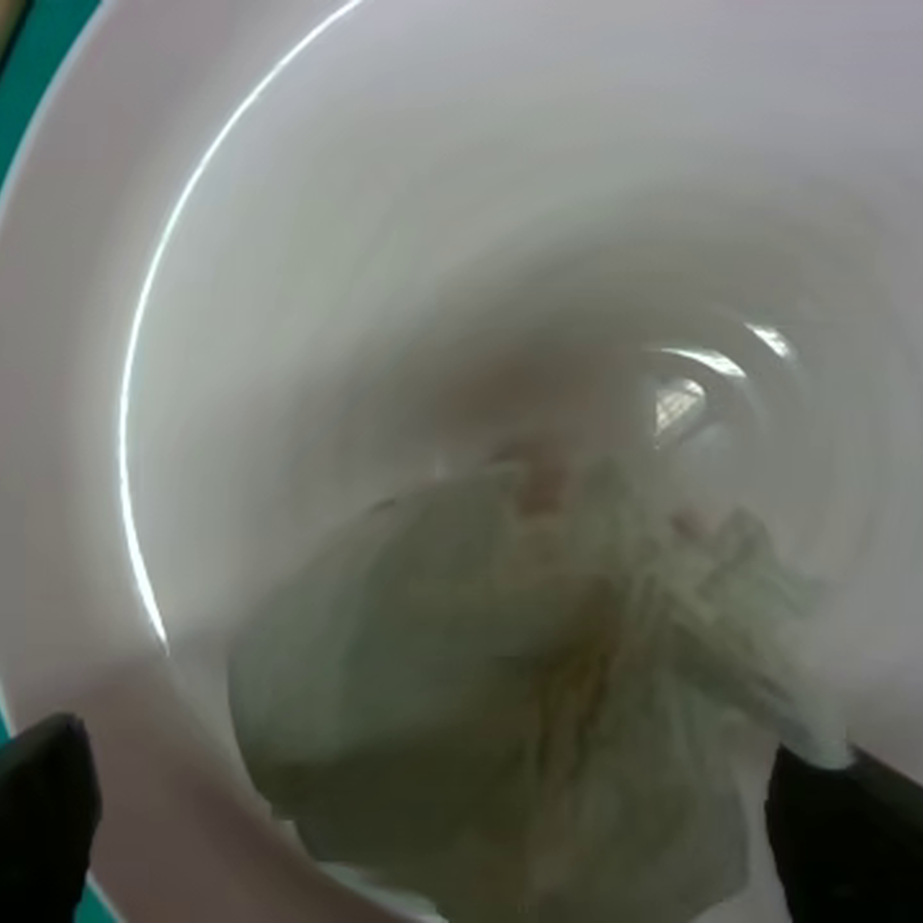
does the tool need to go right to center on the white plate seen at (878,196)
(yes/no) yes
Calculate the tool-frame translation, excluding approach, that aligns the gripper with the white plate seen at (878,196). Right: 62 mm, up: 57 mm.
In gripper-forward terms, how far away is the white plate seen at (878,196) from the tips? Approximately 46 mm.
